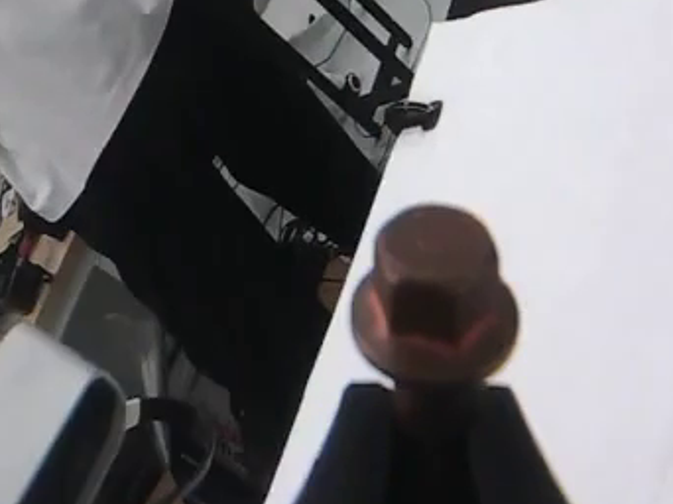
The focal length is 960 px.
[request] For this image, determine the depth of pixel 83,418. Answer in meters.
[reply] around 0.190 m
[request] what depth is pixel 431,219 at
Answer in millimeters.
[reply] around 97 mm
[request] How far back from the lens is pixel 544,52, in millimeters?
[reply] around 653 mm
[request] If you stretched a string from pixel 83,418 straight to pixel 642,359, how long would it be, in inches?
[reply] around 13.2 in
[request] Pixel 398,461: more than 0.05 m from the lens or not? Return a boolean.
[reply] true
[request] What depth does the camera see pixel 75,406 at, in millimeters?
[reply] around 189 mm
